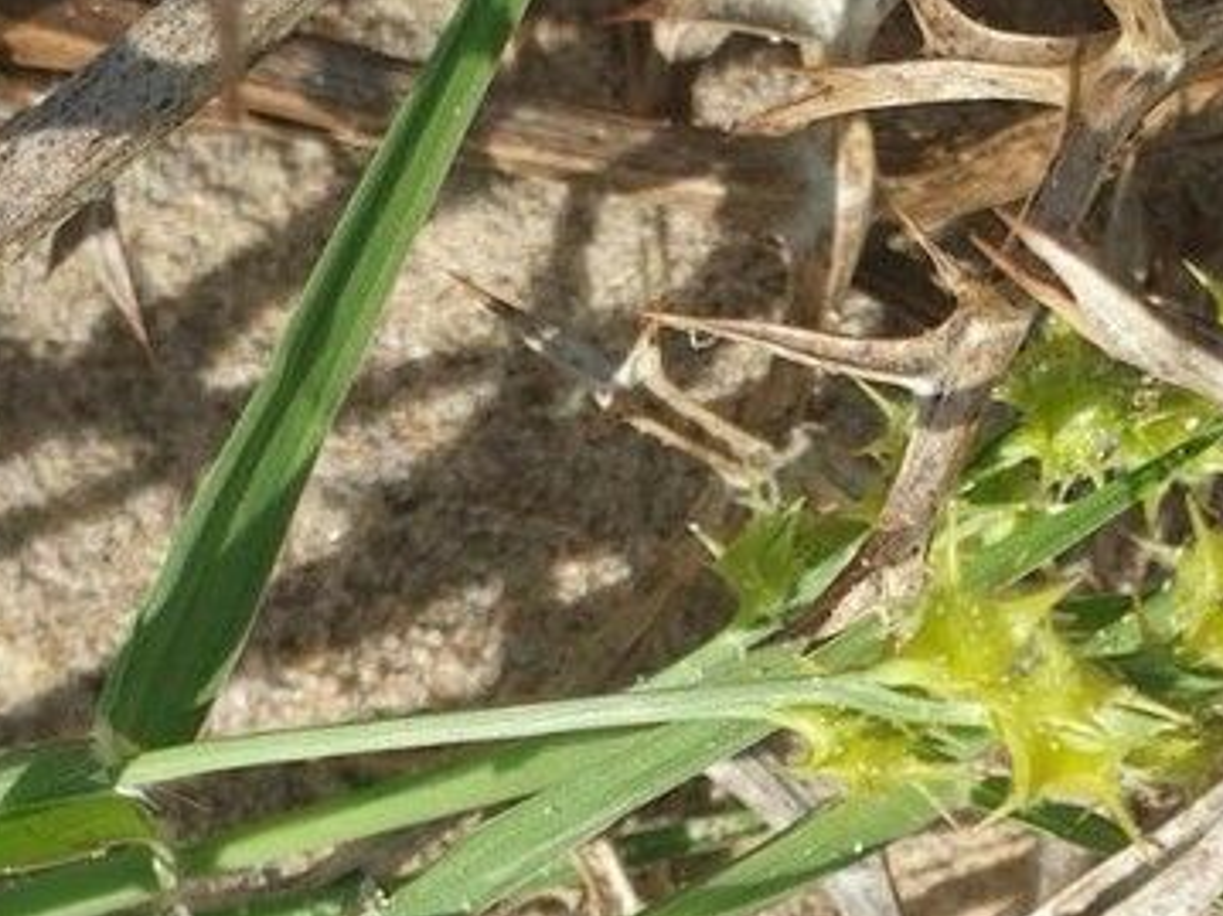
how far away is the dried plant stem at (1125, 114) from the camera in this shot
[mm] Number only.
229
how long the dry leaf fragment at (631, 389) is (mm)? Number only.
23
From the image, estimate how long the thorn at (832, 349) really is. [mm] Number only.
15
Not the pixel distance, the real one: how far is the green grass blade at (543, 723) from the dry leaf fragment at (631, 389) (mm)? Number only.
57
